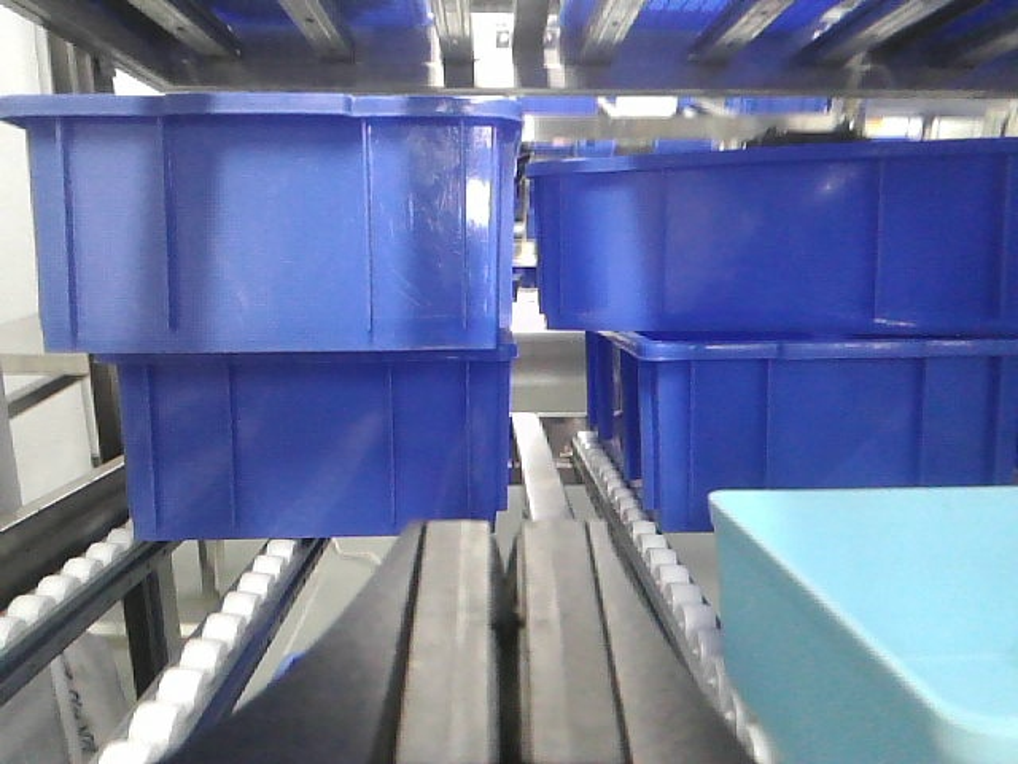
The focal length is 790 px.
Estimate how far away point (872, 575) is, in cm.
46.0
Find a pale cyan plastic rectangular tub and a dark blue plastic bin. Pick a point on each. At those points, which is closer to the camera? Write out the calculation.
Pale cyan plastic rectangular tub: at (870, 604), depth ≈ 46.1 cm
Dark blue plastic bin: at (210, 222), depth ≈ 55.6 cm
Depths: 46.1 < 55.6
Closer to the camera: pale cyan plastic rectangular tub
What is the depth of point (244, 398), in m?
0.652
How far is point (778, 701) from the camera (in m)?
0.367
